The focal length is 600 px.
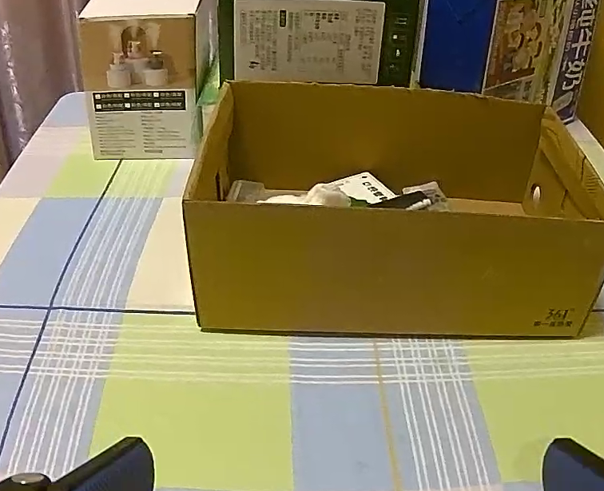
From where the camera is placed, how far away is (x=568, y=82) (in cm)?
77.4

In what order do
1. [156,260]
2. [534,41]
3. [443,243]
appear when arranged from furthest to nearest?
[534,41]
[156,260]
[443,243]

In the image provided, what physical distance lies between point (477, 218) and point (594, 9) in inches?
20.64

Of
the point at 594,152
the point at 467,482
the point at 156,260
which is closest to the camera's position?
the point at 467,482

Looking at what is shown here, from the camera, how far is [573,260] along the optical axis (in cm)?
43.6

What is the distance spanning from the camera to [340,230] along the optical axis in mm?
424

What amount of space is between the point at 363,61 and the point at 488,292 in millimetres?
286

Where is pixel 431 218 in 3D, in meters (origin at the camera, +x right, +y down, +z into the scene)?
(0.091, -0.020, 0.414)

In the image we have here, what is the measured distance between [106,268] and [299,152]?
0.231m

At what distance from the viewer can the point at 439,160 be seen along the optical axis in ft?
2.054

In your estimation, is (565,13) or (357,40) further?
(565,13)

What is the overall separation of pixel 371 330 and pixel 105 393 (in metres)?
0.222

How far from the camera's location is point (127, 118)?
67.2 centimetres

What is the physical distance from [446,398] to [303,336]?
0.130 meters

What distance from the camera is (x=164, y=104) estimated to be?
0.664 m

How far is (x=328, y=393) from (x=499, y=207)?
1.063ft

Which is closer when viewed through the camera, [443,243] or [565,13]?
[443,243]

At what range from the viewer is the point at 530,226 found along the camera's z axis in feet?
1.363

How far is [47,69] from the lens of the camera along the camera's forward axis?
1.621m

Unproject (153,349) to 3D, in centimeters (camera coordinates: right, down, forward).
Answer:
(-12.3, 8.4, 47.9)

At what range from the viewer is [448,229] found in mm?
419

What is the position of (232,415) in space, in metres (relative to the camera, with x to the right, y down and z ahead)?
(-0.053, 0.125, 0.429)

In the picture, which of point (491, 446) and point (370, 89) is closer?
point (491, 446)
